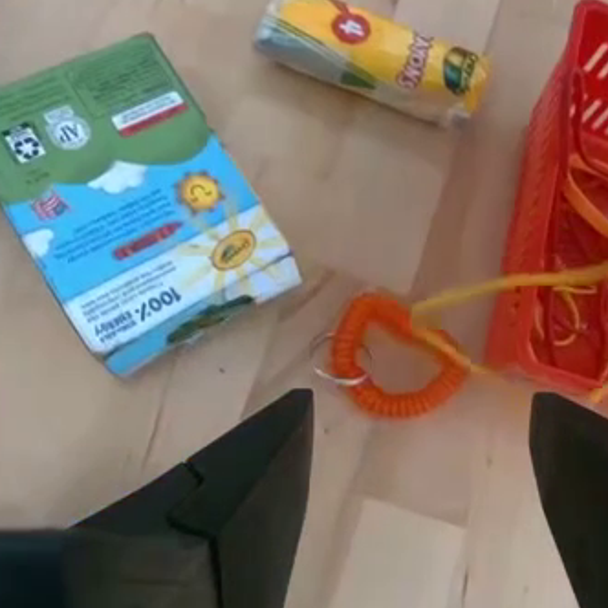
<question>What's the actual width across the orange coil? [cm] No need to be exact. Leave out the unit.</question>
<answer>5</answer>
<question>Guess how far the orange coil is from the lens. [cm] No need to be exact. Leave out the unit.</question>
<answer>23</answer>
